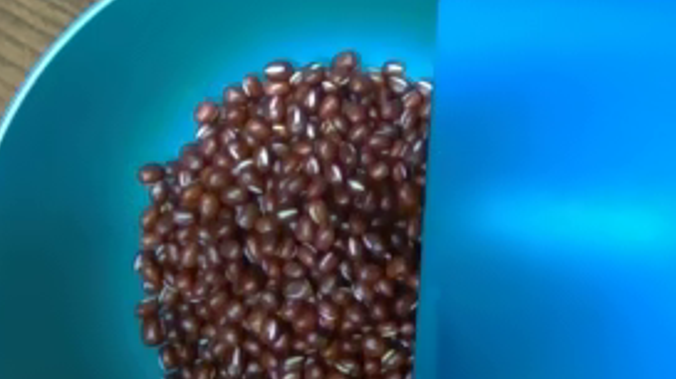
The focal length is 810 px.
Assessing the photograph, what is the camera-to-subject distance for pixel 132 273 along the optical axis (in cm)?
23.5

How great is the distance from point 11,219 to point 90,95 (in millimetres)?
35

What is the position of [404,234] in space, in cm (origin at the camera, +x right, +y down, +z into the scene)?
(1.9, 1.3, 22.5)

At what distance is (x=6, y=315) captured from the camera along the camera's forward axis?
0.645 ft

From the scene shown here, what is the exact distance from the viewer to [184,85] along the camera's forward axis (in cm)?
22.9

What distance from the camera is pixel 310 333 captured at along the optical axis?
0.225 meters

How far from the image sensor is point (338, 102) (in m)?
0.235

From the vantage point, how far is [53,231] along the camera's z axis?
8.30 inches

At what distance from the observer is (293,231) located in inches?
8.90

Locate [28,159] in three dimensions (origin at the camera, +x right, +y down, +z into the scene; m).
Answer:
(-0.072, -0.007, 0.199)

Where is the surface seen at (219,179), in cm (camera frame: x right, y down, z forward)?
(-3.3, -0.3, 23.4)

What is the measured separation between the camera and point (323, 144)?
0.230 m

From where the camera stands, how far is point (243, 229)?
0.755 ft

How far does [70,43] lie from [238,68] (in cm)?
5.5

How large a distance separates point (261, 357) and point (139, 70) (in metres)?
0.084
